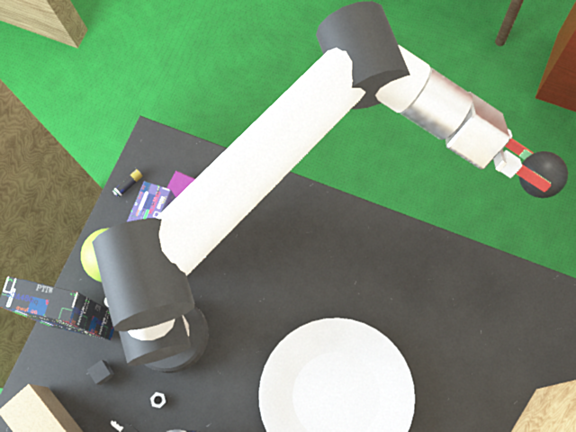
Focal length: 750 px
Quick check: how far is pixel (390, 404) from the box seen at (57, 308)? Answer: 465 mm
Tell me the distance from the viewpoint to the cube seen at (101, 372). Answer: 1064 mm
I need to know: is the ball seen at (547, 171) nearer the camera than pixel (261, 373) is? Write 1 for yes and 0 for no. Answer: 1
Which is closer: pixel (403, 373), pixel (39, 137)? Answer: pixel (403, 373)
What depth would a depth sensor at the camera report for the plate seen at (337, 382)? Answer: 1060 mm
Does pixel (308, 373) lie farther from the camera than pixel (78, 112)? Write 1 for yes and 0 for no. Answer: 0
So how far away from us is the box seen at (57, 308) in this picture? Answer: 929 mm
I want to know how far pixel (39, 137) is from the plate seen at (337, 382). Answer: 882 mm
